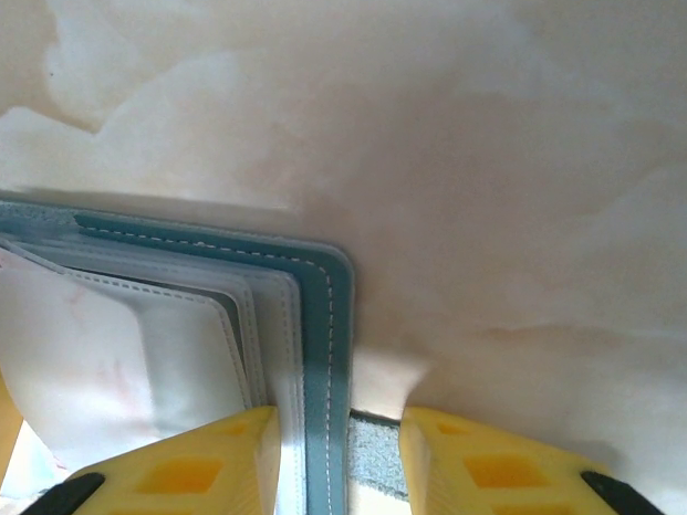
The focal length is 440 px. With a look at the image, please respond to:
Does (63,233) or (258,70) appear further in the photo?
(63,233)

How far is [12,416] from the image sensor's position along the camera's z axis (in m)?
0.10

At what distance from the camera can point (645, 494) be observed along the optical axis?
0.08 m

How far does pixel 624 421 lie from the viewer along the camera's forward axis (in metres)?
0.08

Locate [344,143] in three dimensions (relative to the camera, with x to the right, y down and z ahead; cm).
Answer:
(0.0, -1.8, 6.8)

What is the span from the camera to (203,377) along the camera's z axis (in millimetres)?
86

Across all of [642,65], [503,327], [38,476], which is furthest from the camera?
[38,476]

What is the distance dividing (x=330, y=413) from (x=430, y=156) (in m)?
0.06

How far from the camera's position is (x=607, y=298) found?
0.223 ft

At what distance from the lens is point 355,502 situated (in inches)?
4.30

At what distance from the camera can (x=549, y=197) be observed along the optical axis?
0.208 ft

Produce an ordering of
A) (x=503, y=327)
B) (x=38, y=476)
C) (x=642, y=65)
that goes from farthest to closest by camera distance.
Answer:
1. (x=38, y=476)
2. (x=503, y=327)
3. (x=642, y=65)

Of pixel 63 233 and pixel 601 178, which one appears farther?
pixel 63 233

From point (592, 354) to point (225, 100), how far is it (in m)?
0.07

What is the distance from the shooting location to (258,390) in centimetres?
8.7

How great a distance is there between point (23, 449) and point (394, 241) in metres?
0.14

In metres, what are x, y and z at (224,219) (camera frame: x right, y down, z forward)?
(-0.022, -0.007, 0.081)

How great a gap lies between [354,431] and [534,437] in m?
0.04

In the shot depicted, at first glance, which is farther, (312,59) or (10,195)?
(10,195)

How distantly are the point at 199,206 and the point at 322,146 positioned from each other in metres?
0.03

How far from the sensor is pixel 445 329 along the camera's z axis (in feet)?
0.26

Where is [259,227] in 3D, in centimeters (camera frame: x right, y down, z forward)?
(-1.5, -0.6, 7.9)
